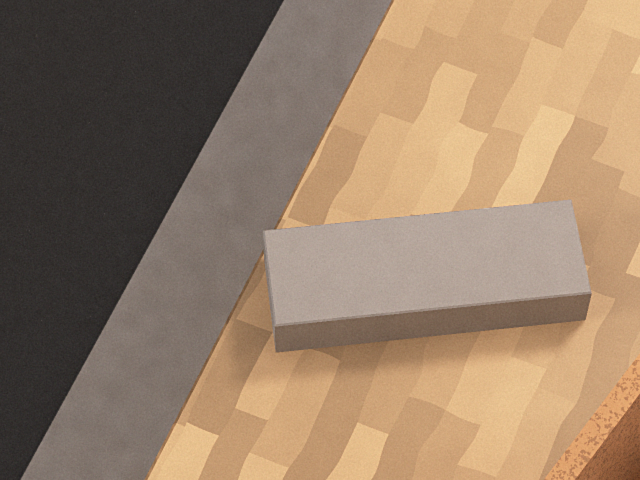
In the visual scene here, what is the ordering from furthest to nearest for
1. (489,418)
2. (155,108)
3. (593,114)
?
(155,108) > (593,114) > (489,418)

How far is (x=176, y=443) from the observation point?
1072mm

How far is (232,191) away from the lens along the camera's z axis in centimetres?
214.5

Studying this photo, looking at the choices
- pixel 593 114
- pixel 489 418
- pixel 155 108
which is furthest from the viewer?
pixel 155 108

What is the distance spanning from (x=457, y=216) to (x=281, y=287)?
104 millimetres

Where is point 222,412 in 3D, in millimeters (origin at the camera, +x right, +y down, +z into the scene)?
(-51, 90, 1082)

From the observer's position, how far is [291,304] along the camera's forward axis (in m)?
1.080

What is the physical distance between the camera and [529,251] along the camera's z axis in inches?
43.18

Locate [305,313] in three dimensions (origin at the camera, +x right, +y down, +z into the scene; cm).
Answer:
(-0.8, 3.8, 107.7)

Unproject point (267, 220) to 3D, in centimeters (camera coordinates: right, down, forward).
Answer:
(-5.4, -2.0, 212.7)

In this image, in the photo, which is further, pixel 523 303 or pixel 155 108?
pixel 155 108

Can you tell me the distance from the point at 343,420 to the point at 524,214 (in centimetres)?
14.8

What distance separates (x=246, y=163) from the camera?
85.15 inches

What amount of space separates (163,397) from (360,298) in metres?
0.964

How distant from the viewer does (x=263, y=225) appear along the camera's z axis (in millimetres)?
2124

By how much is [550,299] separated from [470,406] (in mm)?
70

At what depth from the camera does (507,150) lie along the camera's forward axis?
1167 mm

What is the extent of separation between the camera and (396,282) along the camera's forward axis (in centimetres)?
108.7

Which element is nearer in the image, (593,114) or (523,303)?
(523,303)

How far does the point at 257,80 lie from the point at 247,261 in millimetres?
225

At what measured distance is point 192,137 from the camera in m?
2.123

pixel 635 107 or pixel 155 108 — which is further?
pixel 155 108

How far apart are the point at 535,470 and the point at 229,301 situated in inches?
40.71
